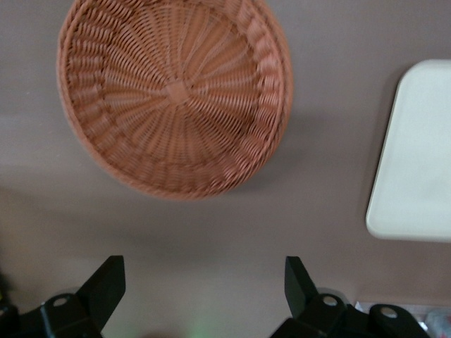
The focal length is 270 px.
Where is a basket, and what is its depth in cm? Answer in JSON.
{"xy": [176, 87], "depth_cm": 37.9}
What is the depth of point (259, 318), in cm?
54.5
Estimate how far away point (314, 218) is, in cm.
45.3
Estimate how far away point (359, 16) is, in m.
0.343
